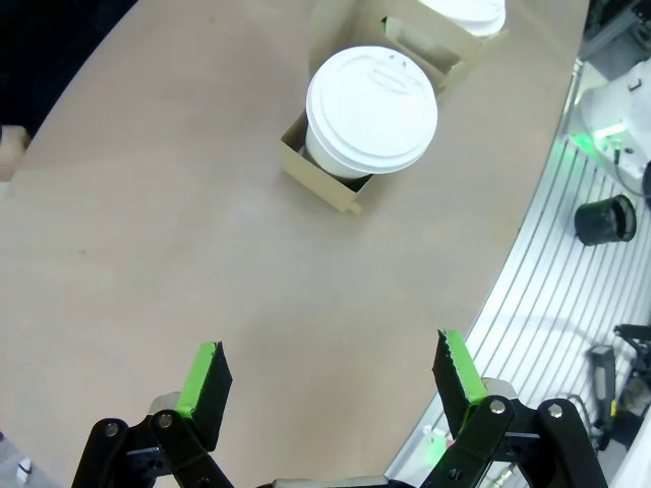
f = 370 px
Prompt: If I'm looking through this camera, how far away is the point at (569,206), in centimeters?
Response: 59 centimeters.

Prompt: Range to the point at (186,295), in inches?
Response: 15 inches.

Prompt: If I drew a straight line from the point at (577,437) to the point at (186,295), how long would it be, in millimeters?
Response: 377 millimeters.

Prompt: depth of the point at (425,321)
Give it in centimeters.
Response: 40 centimeters.

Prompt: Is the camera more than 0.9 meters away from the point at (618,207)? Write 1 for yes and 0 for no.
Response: 0

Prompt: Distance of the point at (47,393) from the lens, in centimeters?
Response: 35 centimeters.

